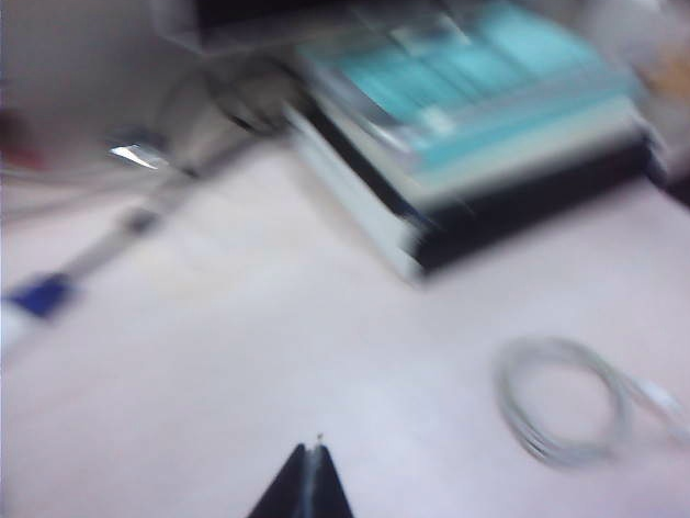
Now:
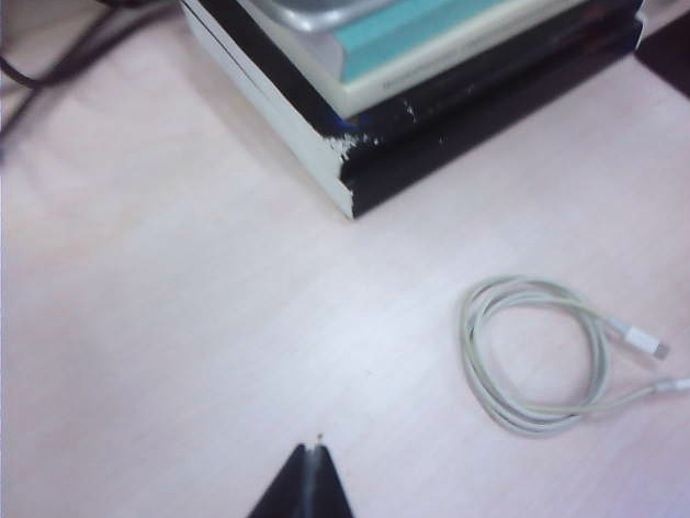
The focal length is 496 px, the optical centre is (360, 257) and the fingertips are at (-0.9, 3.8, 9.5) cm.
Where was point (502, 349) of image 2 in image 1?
[537, 393]
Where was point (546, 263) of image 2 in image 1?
[576, 333]
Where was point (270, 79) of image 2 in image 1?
[356, 173]
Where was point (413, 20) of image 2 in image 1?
[469, 137]
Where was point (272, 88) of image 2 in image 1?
[357, 180]
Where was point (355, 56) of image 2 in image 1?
[423, 159]
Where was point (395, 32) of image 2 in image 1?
[455, 144]
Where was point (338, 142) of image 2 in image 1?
[404, 218]
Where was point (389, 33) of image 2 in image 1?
[451, 145]
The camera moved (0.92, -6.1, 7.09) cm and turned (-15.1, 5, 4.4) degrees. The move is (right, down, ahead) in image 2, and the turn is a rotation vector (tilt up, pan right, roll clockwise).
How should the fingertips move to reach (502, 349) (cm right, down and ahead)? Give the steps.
In image 1: (537, 393)
Lens distortion: small
Without the rotation = (537, 393) rotated by (15.1, -5, -4.4) degrees = (489, 246)
Parallax in y = 246 - 349 = -103 px
Pixels from centre = 246 - 257 = -11 px
Depth = (focal length * move down - pixels from centre * move ahead) / parallax = (496 * (-6.1) - (-11) * 7.09) / (-103) = (-3025.6 - (-77.99)) / (-103) = -2947.61 / (-103) = 28.6 cm
Right of the camera = (x - centre x) * depth / focal length = (502 - 360) * 28.6 / 496 = 8.2 cm
Down from the camera = (y - centre y) * depth / focal length = (349 - 257) * 28.6 / 496 = 5.3 cm
Offset = (right, down, depth) - fingertips = (8.2, 5.3, 28.6) - (-0.9, 3.8, 9.5) = (9.1, 1.5, 19.1) cm
Would closing now pinch that exact spot? no
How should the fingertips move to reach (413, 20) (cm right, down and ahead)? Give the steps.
In image 1: (469, 137)
Lens distortion: small
Without the rotation = (469, 137) rotated by (15.1, -5, -4.4) degrees = (418, -19)
Parallax in y = -19 - 20 = -39 px
Pixels from centre = -19 - 257 = -276 px
Depth = (focal length * move down - pixels from centre * move ahead) / parallax = (496 * (-6.1) - (-276) * 7.09) / (-39) = (-3025.6 - (-1956.84)) / (-39) = -1068.76 / (-39) = 27.4 cm
Right of the camera = (x - centre x) * depth / focal length = (413 - 360) * 27.4 / 496 = 2.9 cm
Down from the camera = (y - centre y) * depth / focal length = (20 - 257) * 27.4 / 496 = -13.1 cm
Offset = (right, down, depth) - fingertips = (2.9, -13.1, 27.4) - (-0.9, 3.8, 9.5) = (3.8, -16.9, 17.9) cm
Would closing now pinch that exact spot? no
